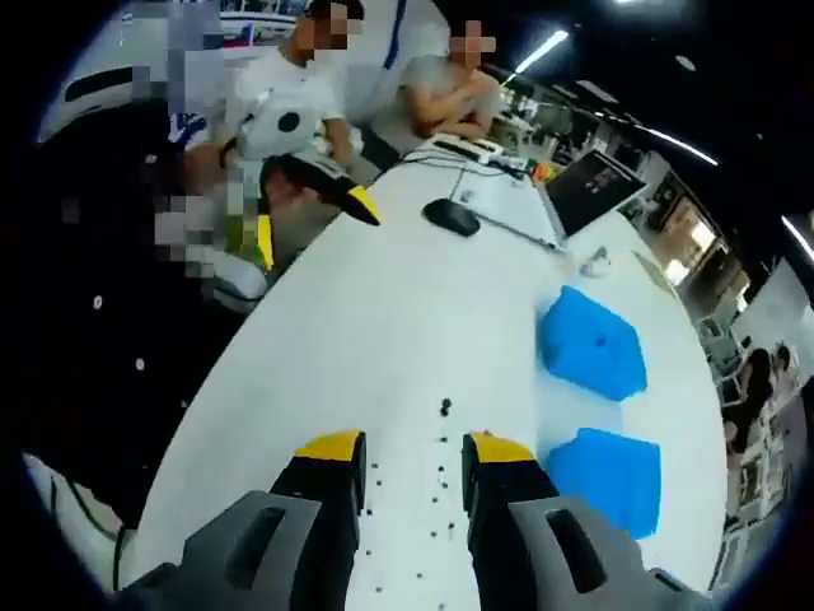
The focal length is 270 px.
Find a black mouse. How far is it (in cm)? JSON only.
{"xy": [441, 213], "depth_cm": 42.6}
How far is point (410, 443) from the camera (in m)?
0.21
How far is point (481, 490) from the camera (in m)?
0.07
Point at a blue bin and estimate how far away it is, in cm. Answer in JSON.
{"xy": [589, 353], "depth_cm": 25.9}
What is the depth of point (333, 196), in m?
0.25
